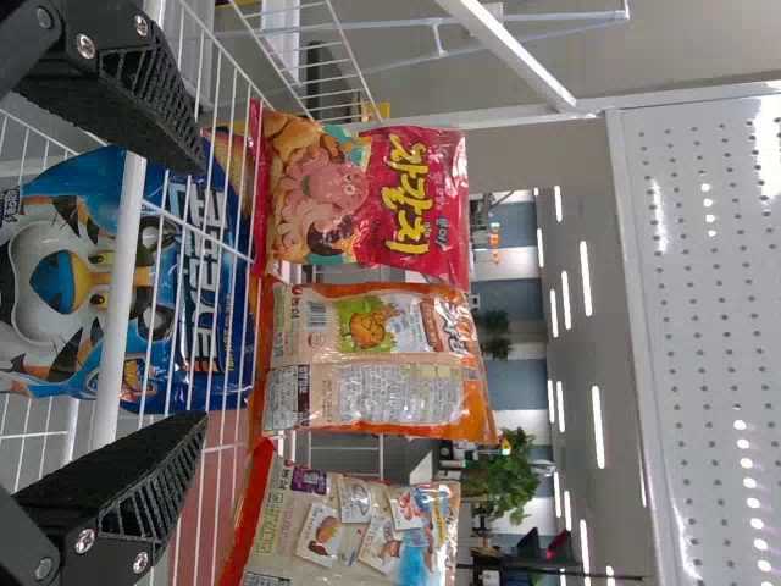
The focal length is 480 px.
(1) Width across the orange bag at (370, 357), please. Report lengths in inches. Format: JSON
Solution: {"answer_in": 5.5}
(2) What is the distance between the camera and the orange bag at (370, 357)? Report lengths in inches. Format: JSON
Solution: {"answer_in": 16.6}
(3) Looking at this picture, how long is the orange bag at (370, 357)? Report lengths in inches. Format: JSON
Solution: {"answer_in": 8.1}
